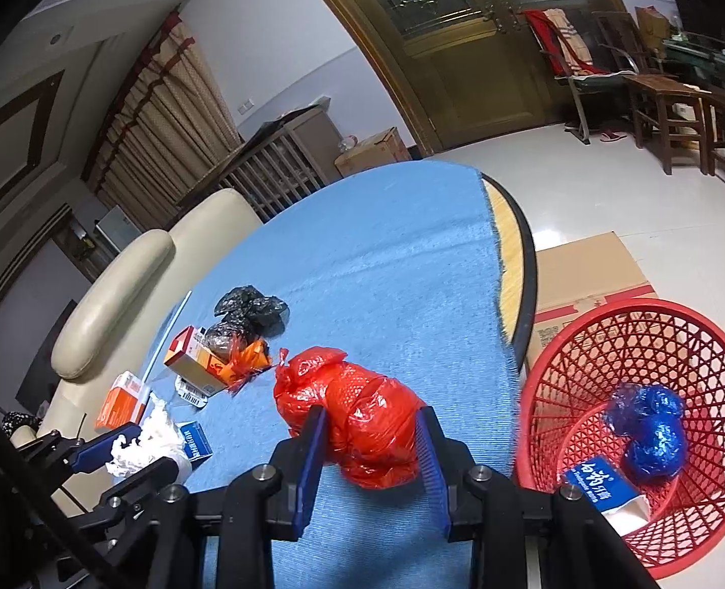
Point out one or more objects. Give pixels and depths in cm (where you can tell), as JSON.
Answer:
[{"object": "red basket", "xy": [666, 330]}, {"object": "red bag", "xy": [363, 421], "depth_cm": 10.2}]

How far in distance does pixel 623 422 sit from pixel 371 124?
2650mm

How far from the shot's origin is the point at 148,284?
744 millimetres

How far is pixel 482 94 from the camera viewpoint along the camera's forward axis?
76.42 inches

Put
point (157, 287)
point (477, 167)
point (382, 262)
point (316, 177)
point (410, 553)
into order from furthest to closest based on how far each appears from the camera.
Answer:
point (316, 177), point (477, 167), point (157, 287), point (382, 262), point (410, 553)

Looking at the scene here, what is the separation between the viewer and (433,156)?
2.368 m

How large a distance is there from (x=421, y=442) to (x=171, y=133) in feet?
12.023

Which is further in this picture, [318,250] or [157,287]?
[157,287]

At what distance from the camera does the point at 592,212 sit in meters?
1.053

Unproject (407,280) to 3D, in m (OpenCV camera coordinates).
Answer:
(0.045, -0.014, 0.310)

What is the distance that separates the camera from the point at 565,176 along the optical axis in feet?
4.353

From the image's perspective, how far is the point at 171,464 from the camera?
0.128 m

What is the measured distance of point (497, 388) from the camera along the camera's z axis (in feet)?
0.581

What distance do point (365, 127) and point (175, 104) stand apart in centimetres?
197.1

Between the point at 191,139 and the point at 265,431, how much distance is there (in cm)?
338.1

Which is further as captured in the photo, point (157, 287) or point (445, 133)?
point (445, 133)

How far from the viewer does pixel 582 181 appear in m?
1.227

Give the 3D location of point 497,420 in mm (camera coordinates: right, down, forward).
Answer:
(82, 75, 163)
